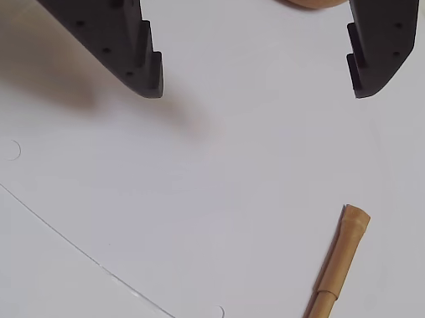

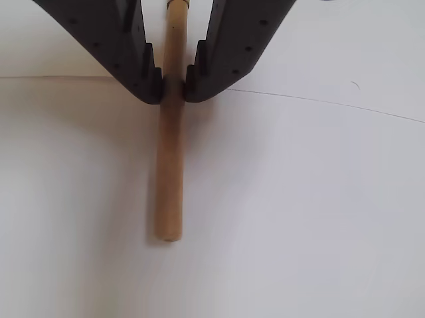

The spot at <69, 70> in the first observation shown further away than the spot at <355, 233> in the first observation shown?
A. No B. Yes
A
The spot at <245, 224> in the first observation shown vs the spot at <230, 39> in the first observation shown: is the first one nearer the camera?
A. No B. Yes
B
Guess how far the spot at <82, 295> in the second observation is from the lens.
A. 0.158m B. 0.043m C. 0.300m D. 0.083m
D
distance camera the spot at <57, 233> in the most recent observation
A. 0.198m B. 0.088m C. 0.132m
B
